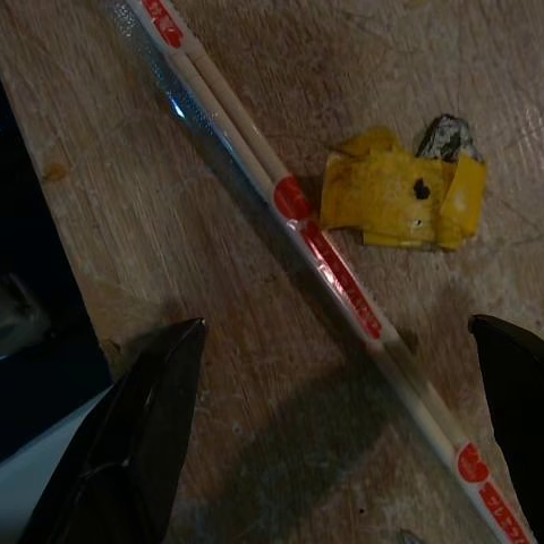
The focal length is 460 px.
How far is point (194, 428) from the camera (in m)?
0.117
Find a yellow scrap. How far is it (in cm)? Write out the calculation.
Position in the image: (401, 197)
Endpoints: (324, 178), (481, 201)
Span in pixels = √((481 - 324)² + (201 - 178)²) = 159 px
Physical span ≈ 4.1 cm
Depth = focal length · physical span / span in pixels = 460 · 4.1 / 159 = 11.9 cm
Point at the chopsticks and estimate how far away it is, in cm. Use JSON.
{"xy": [305, 244], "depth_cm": 11.3}
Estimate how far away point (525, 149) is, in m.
0.123
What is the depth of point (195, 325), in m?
0.107
